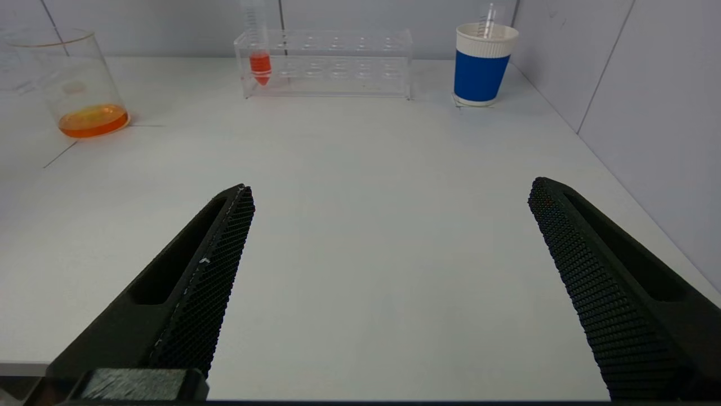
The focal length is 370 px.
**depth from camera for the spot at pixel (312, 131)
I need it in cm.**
Approx. 44.4 cm

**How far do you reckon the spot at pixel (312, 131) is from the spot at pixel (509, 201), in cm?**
Approx. 23.8 cm

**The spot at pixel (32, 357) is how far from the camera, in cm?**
Approx. 22.2 cm

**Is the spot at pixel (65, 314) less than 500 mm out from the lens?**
Yes

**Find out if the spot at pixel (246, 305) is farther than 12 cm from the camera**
Yes

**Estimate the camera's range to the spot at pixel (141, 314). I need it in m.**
Approx. 0.074 m

